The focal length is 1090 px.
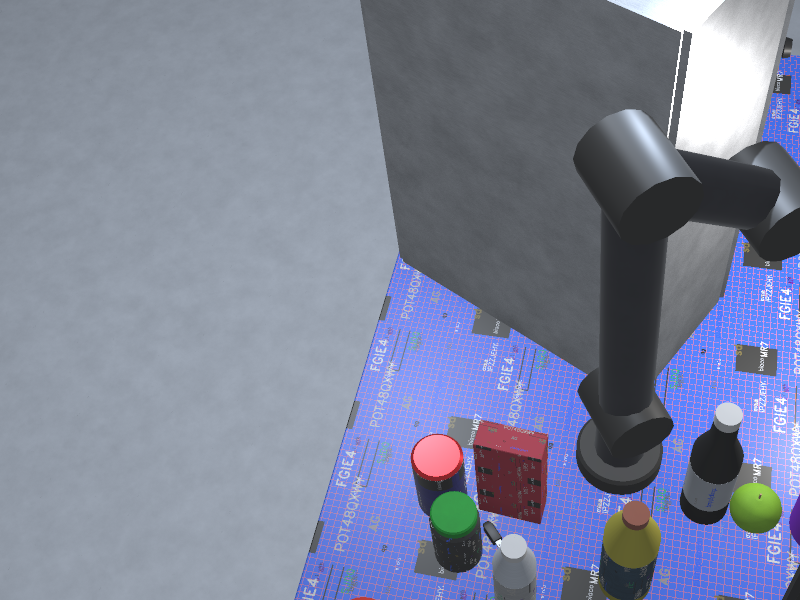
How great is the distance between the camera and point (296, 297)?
261.3 cm

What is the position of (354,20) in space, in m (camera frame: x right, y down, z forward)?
(-0.133, -0.815, 3.190)

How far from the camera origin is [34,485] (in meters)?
2.380

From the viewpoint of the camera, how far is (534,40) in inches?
44.85

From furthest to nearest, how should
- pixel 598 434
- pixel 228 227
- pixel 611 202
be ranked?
1. pixel 228 227
2. pixel 598 434
3. pixel 611 202

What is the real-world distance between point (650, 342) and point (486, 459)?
0.258 meters

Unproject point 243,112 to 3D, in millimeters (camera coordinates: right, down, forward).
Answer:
(-430, -516, 3007)

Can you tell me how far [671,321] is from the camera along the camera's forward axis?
1.447 m

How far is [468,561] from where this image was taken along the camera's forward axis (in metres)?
1.369

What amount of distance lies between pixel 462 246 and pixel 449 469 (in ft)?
1.133

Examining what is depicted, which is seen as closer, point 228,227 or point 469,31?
point 469,31

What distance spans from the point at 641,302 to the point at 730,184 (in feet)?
0.502

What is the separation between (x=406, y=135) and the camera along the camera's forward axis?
1.441 metres

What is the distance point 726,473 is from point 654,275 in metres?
0.331

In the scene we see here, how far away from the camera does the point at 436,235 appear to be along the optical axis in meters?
1.572

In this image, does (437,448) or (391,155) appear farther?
(391,155)

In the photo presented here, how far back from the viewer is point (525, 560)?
49.44 inches
